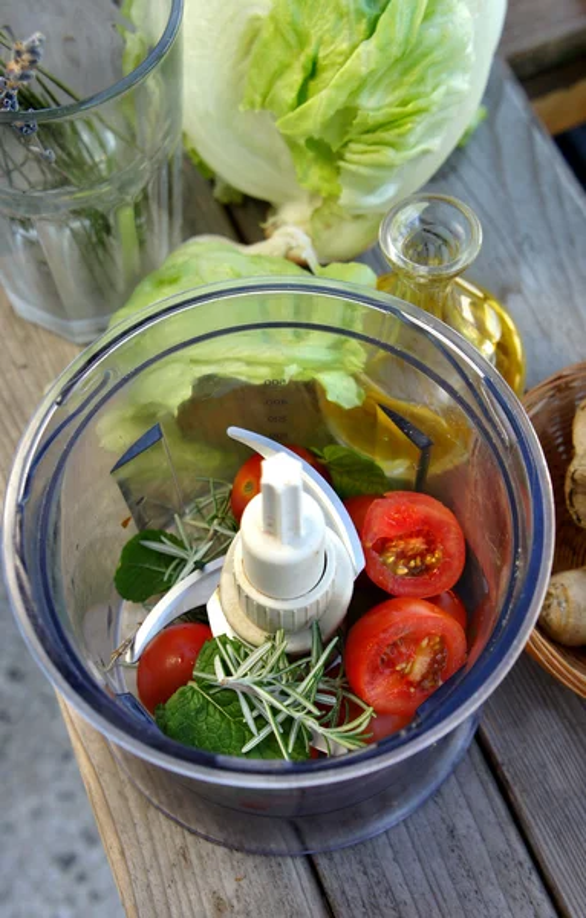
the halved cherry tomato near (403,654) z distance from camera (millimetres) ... 436
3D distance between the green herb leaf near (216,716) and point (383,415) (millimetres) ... 125
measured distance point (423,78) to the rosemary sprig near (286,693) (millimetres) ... 215
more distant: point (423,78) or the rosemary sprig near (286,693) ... point (423,78)
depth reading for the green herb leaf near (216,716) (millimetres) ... 428
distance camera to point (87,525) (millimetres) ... 466
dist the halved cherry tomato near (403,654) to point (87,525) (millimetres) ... 107
